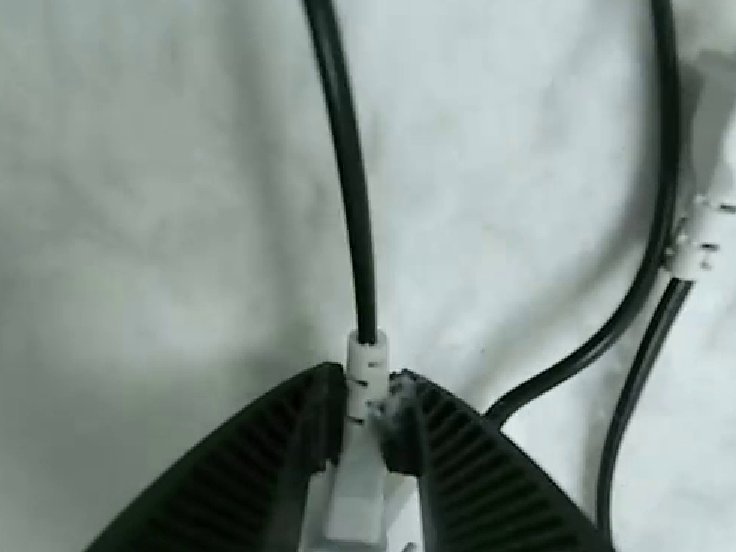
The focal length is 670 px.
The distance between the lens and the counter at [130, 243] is 134 millimeters.
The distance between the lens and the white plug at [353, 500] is 130 millimeters.
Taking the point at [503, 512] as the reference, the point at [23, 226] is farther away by 40 millimeters.
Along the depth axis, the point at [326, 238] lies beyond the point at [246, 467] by 27 millimeters.
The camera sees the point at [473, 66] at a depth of 117 millimeters.
